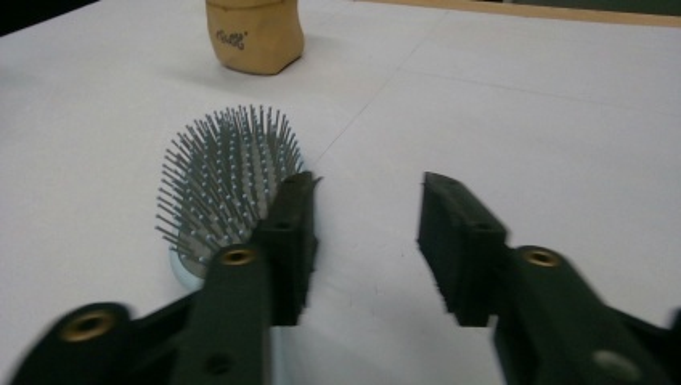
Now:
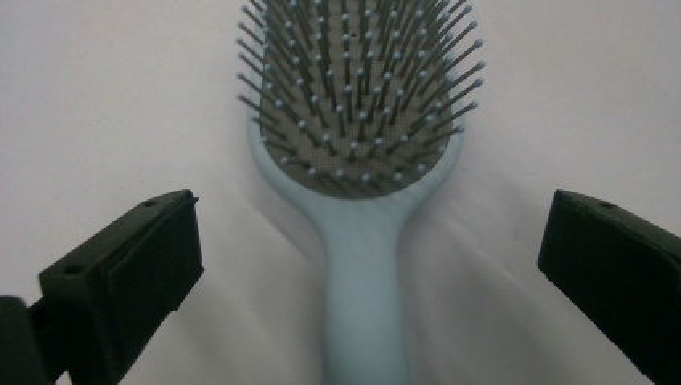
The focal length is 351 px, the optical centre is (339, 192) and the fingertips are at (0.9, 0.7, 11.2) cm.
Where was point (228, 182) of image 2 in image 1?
[160, 300]
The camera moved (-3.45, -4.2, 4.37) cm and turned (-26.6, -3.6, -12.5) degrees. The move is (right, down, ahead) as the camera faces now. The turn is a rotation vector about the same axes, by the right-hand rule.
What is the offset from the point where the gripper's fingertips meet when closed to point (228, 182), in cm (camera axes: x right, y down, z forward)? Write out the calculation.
Match in image 1: (160, 300)
Lens distortion: small
Corrected for the turn = (160, 300) rotated by (26.6, 3.6, 12.5) degrees = (188, 96)
Disparity in y = 96 - 182 = -86 px
Pixels from centre = 96 - 192 = -96 px
Depth = (focal length · move down - pixels from centre · move ahead) / disparity = (351 · (-4.2) - (-96) · 4.37) / (-86) = (-1474.2 - (-419.52)) / (-86) = -1054.68 / (-86) = 12.3 cm
Right of the camera = (x - centre x) · depth / focal length = (228 - 339) · 12.3 / 351 = -3.9 cm
Down from the camera = (y - centre y) · depth / focal length = (182 - 192) · 12.3 / 351 = -0.4 cm
From the fingertips = (right, down, depth) - fingertips = (-3.9, -0.4, 12.3) - (0.9, 0.7, 11.2) = (-4.8, -1.1, 1.1) cm
Between the fingers? maybe
